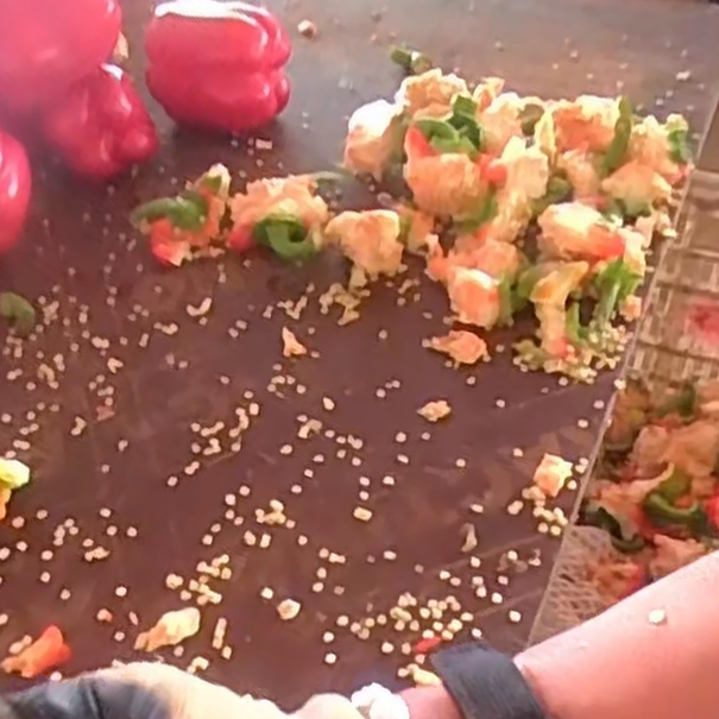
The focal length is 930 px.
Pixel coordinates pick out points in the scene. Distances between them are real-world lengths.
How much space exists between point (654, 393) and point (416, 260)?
0.495 m

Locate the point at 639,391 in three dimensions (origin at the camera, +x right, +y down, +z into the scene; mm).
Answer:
(284, 33, 947)

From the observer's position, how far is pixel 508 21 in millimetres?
801

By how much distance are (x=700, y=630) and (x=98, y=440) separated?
0.306 meters

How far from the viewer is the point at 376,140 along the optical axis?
0.593m

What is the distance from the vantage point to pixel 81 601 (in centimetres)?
39.6

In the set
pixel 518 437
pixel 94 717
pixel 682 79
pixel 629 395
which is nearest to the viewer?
pixel 94 717

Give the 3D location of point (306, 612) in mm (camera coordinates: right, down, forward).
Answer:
(-23, 107, 388)

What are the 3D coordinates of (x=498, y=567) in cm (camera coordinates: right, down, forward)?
(6.0, 9.0, 39.9)

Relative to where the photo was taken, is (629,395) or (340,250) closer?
(340,250)

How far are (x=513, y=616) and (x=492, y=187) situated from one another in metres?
0.270

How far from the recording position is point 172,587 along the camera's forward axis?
39.8 centimetres

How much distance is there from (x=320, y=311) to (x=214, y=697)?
288 millimetres

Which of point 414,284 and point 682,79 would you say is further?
point 682,79

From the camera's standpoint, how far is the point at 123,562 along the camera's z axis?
1.340 ft

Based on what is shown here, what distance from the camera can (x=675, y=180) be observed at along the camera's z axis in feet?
1.898

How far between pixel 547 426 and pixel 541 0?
46.6cm

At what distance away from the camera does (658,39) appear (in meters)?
0.737

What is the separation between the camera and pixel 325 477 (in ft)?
1.446

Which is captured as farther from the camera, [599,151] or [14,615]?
[599,151]

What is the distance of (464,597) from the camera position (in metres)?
0.389

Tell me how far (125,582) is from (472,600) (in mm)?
151

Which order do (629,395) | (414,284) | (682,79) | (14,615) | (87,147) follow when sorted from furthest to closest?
(629,395), (682,79), (87,147), (414,284), (14,615)
